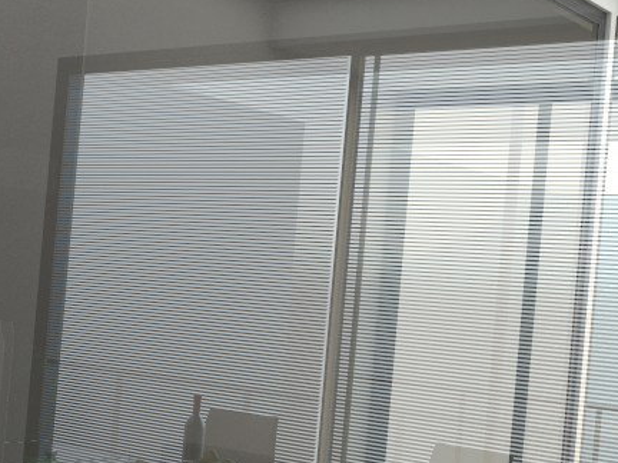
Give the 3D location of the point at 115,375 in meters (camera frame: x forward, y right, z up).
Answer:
(2.22, -0.34, -0.26)

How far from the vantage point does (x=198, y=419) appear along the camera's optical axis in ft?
6.91

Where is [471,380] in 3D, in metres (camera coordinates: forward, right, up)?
(1.83, 0.23, -0.21)

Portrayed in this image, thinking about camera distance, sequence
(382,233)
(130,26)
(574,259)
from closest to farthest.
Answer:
(574,259) < (382,233) < (130,26)

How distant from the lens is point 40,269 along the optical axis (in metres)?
2.36

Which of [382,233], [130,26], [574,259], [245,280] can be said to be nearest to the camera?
[574,259]

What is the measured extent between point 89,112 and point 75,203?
171mm

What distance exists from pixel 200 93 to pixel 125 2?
264 millimetres

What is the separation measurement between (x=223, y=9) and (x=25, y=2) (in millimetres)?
507

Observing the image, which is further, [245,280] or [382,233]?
[245,280]

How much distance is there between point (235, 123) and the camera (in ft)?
6.96

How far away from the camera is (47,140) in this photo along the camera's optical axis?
2379mm

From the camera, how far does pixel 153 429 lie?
2.16 meters

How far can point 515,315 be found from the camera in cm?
180

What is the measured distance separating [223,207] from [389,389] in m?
0.44

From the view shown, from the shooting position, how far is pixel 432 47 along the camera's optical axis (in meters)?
1.92

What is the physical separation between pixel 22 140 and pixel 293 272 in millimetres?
703

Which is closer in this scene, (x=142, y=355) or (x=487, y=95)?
(x=487, y=95)

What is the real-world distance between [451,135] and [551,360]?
0.36 m

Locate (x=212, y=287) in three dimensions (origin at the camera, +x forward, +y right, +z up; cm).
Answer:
(211, -16, -9)

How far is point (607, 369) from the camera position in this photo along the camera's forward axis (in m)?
1.72

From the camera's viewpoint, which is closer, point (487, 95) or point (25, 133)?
point (487, 95)

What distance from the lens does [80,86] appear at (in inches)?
92.1
